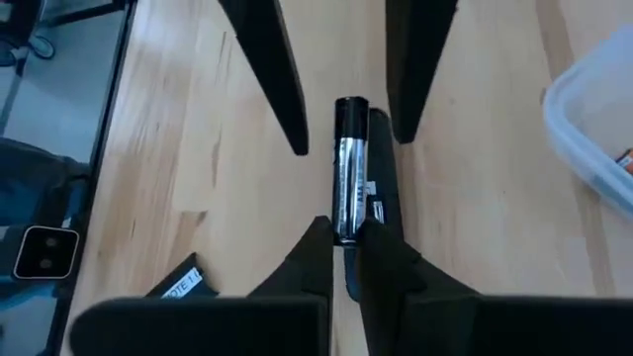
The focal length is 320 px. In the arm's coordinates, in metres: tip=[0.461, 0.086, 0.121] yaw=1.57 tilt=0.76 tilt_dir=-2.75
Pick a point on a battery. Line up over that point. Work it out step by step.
Battery: pixel (345, 214)
Spot straight below the gripper: (346, 232)
Error right in the picture: about 0.004 m
Error up in the picture: about 0.003 m
Picture right, in the arm's axes = (cos(yaw), sin(yaw)) = (cos(1.57), sin(1.57)) = (0.001, 1.000)
Picture up, in the arm's axes = (-sin(yaw), cos(yaw)) = (-1.000, 0.001)
Move = error right * picture right + error up * picture up = 0.004 * (0.001, 1.000) + 0.003 * (-1.000, 0.001) = (-0.003, 0.004) m
Goal = tip + move = (0.461, 0.086) + (-0.003, 0.004) = (0.458, 0.090) m
Distance to move = sqrt((-0.003)^2 + 0.004^2) = 0.005 m
Lined up before the move (within 0.02 m)? 0.005 < 0.02, so yes
